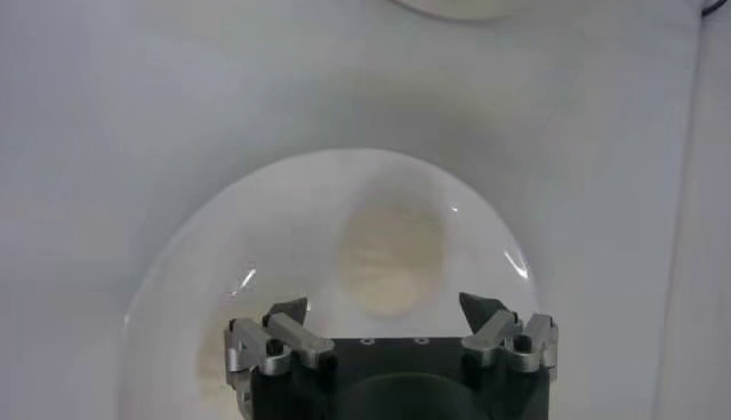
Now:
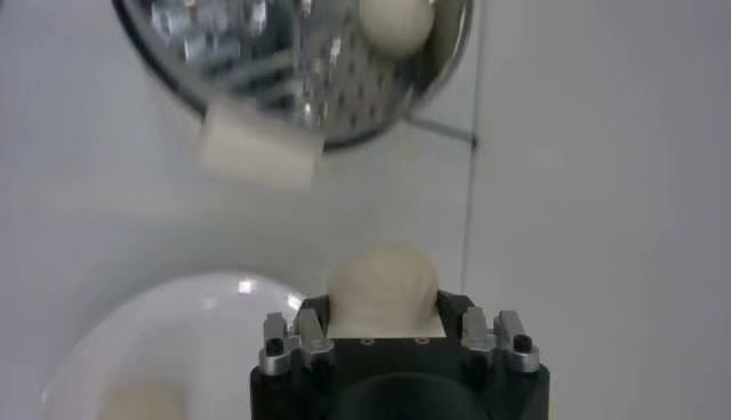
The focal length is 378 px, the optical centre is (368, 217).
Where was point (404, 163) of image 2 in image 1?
[613, 32]
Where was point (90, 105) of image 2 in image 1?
out of view
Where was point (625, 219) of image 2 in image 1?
out of view
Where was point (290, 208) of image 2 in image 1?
[462, 77]
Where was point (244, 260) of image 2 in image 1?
[400, 146]
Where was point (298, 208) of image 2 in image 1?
[473, 78]
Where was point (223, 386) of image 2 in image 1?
[367, 324]
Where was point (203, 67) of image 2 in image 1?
out of view
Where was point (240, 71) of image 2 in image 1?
out of view
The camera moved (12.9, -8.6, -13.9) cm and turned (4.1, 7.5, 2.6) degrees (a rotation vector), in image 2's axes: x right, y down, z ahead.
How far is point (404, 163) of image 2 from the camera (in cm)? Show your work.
Match in image 1: (613, 32)
Lens distortion: small
With the camera's turn undone = (613, 32) rotated by (-4.1, -7.5, -2.6) degrees = (535, 67)
Shift in x = 535 − 404 = 131 px
Pixels from centre = 535 − 368 = 167 px
Depth = (focal length × move right − pixels from centre × move ahead) ÷ shift = (378 × 12.9 − 167 × (-13.9)) ÷ 131 = (4876.2 − (-2321.3)) ÷ 131 = 7197.5 ÷ 131 = 54.9 cm
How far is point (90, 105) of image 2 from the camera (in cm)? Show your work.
Match in image 1: out of view, so can't triangulate
Depth ≈ 39.5 cm
